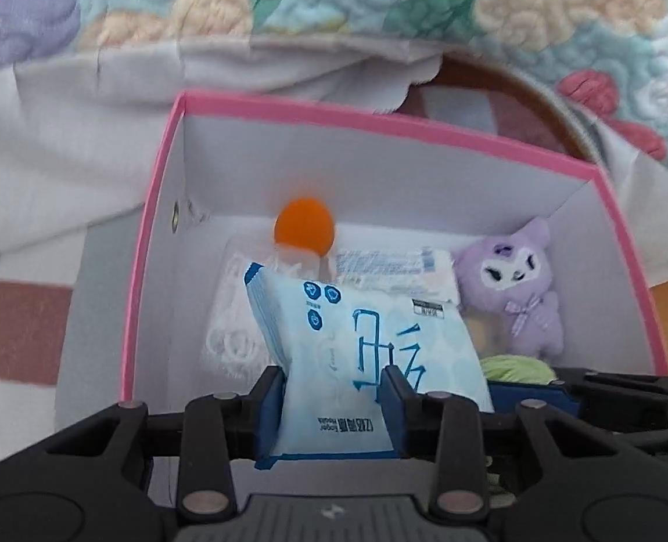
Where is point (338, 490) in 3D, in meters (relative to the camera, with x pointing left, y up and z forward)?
(-0.003, -0.126, 0.226)

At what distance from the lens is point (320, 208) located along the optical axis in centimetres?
26.4

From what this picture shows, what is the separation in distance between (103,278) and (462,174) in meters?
0.241

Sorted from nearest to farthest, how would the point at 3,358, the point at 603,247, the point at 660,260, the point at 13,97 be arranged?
the point at 13,97 < the point at 3,358 < the point at 603,247 < the point at 660,260

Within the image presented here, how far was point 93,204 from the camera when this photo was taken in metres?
0.254

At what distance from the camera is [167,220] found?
0.215 meters

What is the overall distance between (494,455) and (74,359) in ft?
0.771

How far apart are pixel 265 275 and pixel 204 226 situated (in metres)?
0.149

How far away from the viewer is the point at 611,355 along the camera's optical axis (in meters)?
0.243

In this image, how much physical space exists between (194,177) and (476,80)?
21.1cm

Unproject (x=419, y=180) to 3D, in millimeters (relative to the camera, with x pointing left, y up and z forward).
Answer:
(-55, 58, 271)

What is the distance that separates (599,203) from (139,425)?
0.991 ft

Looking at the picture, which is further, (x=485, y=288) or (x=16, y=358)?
(x=485, y=288)

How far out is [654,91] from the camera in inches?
8.01

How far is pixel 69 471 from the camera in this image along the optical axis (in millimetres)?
60

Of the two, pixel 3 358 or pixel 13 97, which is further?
pixel 3 358

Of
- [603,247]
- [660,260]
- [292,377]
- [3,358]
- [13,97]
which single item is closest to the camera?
[292,377]

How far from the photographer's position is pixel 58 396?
209 mm

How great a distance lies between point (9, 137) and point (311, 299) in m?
0.206

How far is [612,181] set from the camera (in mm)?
278

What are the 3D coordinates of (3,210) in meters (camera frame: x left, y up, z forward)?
(0.212, 0.040, 0.216)

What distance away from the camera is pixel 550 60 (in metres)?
0.226
